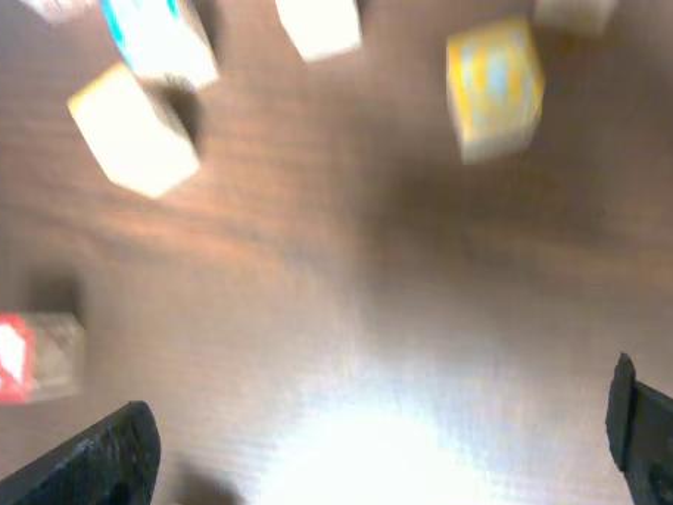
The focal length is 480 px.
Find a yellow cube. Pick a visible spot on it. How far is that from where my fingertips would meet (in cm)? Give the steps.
Where the fingertips would meet: at (372, 438), depth: about 9.5 cm
Yellow cube: at (131, 127), depth: about 19.1 cm
Forward = object depth - fingertip depth = 19.1 - 9.5 = 9.6 cm
Right of the fingertips: about -9.7 cm
Down from the fingertips: about -8.9 cm
Total distance = sqrt(forward^2 + right^2 + down^2) = sqrt(9.6^2 + (-9.7)^2 + (-8.9)^2) = 16.3 cm
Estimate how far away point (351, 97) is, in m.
0.209
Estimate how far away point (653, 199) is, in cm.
18.4
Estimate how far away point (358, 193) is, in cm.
20.4
